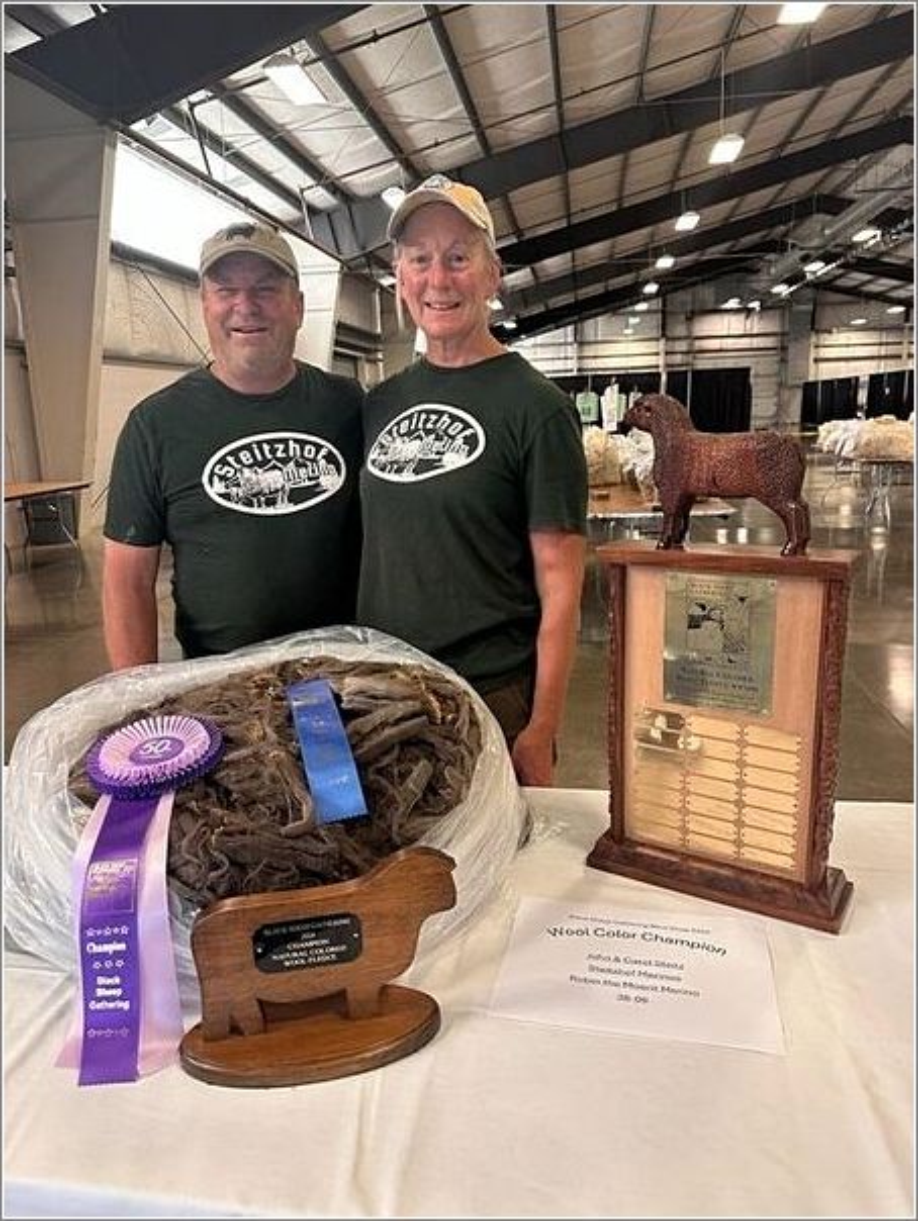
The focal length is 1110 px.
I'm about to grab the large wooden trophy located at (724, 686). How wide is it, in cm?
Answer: 27.6 centimetres
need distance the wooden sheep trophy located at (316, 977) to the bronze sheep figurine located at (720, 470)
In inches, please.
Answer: 29.8 inches
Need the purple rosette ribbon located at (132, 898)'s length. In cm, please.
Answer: 36.2 centimetres
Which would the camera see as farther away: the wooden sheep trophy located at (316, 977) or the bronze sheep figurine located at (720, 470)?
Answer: The bronze sheep figurine
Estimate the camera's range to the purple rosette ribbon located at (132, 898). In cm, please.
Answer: 107.2 centimetres
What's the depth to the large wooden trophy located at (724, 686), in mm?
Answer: 1351 millimetres
